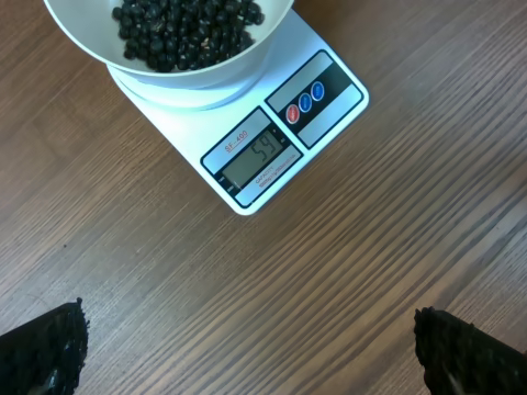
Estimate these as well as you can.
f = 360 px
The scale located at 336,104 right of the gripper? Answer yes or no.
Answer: yes
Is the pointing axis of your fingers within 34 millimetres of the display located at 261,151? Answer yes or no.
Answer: yes
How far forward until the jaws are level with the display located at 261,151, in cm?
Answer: Approximately 21.0 centimetres.
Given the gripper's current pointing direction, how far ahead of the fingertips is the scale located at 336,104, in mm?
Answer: Approximately 232 millimetres.
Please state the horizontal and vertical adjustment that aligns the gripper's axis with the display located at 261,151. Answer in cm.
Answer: Right 0.1 centimetres / down 2.2 centimetres.
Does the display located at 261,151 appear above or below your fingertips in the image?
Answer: Above.
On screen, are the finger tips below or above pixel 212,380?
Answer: Above.
